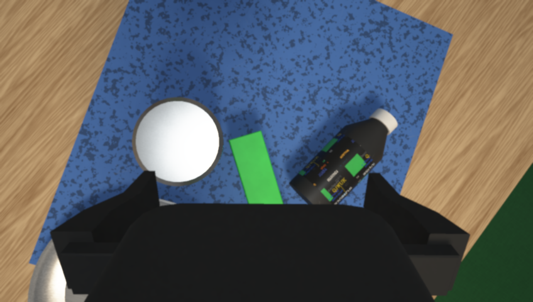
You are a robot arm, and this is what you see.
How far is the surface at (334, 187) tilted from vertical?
82 degrees
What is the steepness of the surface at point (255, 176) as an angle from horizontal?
0 degrees
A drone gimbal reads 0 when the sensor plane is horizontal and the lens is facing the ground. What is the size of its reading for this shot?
7 degrees
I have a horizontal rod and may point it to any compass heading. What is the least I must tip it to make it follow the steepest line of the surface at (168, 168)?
0 degrees
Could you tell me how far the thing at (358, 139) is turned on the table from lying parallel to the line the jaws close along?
45 degrees
